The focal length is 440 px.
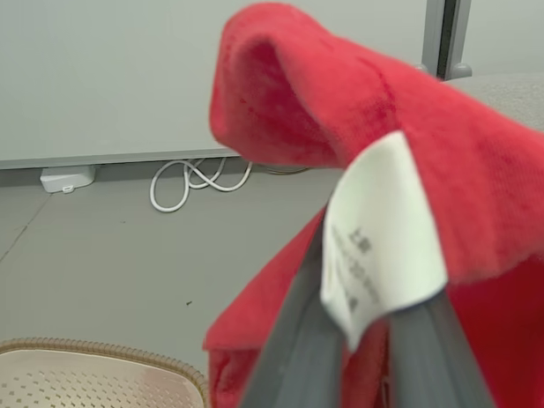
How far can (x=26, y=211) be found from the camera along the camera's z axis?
945 millimetres

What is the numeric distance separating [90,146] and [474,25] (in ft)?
2.44

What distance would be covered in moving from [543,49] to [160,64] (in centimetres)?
67.4

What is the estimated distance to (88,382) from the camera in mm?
543

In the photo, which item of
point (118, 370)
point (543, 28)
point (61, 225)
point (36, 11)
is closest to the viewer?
point (118, 370)

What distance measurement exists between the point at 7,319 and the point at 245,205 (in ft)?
1.32

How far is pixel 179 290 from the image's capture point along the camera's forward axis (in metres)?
0.74

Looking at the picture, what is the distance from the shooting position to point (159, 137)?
0.87 meters

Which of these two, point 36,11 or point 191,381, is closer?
point 191,381

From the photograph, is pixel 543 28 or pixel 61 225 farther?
pixel 61 225

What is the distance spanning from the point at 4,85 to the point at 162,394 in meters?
0.62

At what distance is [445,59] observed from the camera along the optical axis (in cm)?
71.3

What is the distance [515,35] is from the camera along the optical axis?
65.5 centimetres

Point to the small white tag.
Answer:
[383,238]

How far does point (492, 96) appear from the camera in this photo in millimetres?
403

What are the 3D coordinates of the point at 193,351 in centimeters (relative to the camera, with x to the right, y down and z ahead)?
(-10.5, 20.4, 65.1)

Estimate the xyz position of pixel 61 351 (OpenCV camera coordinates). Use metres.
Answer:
(-0.217, 0.154, 0.516)

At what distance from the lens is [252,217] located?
0.84 meters
